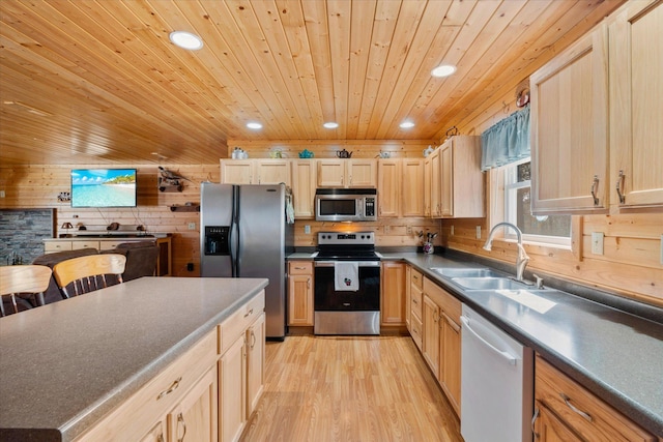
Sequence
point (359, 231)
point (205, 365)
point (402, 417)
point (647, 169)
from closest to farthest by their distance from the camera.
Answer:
point (647, 169) → point (205, 365) → point (402, 417) → point (359, 231)

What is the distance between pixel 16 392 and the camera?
0.70 metres

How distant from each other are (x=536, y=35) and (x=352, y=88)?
129cm

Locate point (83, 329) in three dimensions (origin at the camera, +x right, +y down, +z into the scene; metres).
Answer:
(-0.90, 0.40, 1.09)

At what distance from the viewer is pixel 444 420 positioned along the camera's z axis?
2.01 metres

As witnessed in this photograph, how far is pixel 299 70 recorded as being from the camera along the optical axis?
88.1 inches

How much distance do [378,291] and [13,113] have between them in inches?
175

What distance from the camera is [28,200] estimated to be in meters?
6.05

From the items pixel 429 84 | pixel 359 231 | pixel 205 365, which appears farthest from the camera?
pixel 359 231

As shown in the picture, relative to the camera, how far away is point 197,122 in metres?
3.49

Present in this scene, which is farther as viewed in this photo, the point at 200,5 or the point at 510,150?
the point at 510,150

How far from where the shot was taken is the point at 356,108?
9.80 feet

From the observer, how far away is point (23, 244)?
19.9 ft

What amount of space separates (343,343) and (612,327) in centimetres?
249

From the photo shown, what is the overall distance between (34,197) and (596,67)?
8.60 metres

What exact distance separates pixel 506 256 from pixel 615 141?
1532 mm

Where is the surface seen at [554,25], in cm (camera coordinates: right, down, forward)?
(130, -114, 173)

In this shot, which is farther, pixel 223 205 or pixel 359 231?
pixel 359 231

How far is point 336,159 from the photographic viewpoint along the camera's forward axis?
3738 millimetres

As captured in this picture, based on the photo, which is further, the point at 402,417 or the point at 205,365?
the point at 402,417

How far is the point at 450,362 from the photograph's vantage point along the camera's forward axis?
200 centimetres

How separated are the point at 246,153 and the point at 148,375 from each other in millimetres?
3324

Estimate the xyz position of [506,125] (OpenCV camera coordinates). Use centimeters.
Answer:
(133, -72, 226)
